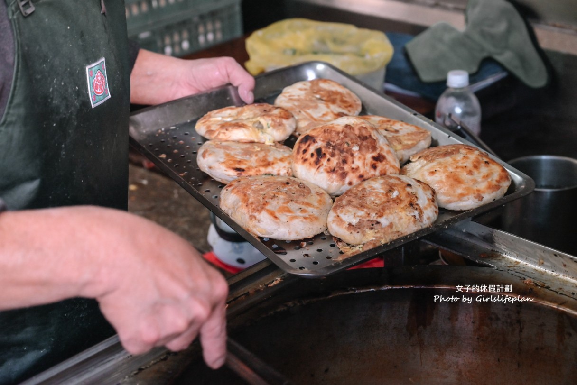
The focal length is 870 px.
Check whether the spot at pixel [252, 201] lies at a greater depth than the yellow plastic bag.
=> no
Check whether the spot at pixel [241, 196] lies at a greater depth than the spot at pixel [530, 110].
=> no
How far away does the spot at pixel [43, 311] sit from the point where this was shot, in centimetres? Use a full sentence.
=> In this image, the depth of the spot at pixel [43, 311] is roughly 93.7 centimeters.
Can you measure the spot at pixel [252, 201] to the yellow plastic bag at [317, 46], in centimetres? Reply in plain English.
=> Straight-line distance, the spot at pixel [252, 201] to the yellow plastic bag at [317, 46]: 64.7 centimeters.
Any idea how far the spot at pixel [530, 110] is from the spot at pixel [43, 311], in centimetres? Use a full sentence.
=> The spot at pixel [530, 110] and the spot at pixel [43, 311] sit about 94.8 centimeters from each other.
